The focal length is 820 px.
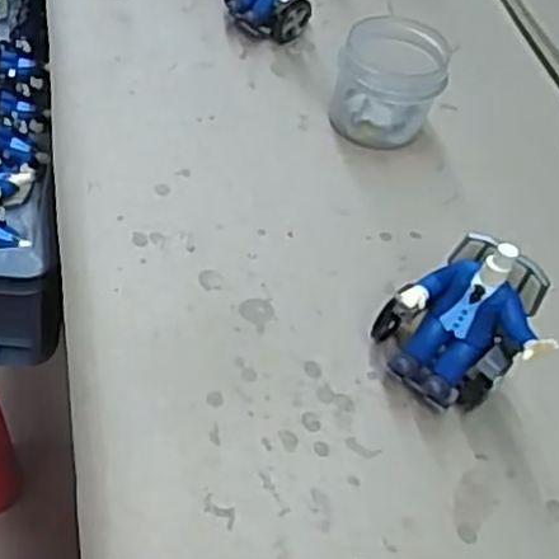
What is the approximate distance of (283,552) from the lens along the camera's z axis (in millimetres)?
294

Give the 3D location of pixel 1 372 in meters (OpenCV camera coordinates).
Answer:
(-0.361, 0.123, 1.033)

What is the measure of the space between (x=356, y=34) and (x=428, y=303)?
6.52 inches

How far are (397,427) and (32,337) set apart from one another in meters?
0.316

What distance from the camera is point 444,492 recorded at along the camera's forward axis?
0.321m

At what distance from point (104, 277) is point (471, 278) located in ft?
0.483

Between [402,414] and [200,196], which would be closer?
[402,414]

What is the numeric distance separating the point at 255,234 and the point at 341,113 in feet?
0.306

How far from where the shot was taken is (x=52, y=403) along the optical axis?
1062 millimetres

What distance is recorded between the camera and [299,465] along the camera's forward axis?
1.035 ft

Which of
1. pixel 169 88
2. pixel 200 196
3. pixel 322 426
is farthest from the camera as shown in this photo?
pixel 169 88

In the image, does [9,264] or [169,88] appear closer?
[169,88]

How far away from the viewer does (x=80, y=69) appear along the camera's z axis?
1.443 ft

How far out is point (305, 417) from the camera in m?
0.329

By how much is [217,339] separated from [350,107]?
15.7 cm

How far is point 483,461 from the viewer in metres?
0.332

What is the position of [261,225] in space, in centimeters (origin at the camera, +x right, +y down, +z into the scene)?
(-1.0, -2.6, 38.8)

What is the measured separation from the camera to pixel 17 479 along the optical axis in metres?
1.061

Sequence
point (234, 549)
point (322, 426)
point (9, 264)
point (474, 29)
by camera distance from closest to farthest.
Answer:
point (234, 549) < point (322, 426) < point (9, 264) < point (474, 29)

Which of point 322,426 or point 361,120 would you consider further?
point 361,120

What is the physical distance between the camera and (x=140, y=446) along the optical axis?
0.304 metres

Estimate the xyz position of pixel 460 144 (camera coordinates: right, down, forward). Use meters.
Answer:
(0.093, -0.073, 0.453)

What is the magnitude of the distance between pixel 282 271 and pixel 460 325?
82 millimetres
